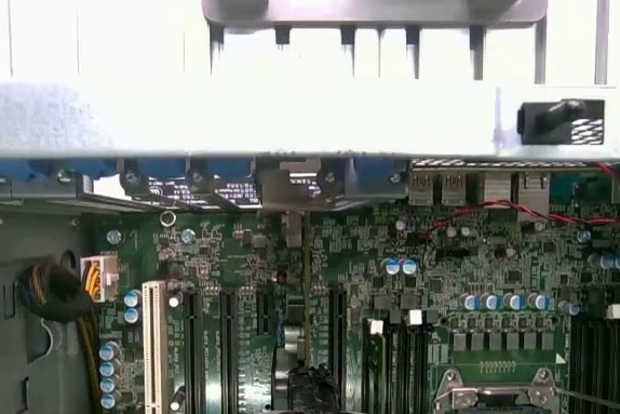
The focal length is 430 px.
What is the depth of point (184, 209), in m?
0.230
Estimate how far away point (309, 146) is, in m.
0.091
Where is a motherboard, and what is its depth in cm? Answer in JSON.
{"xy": [441, 314], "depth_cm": 24.6}
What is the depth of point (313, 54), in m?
0.257
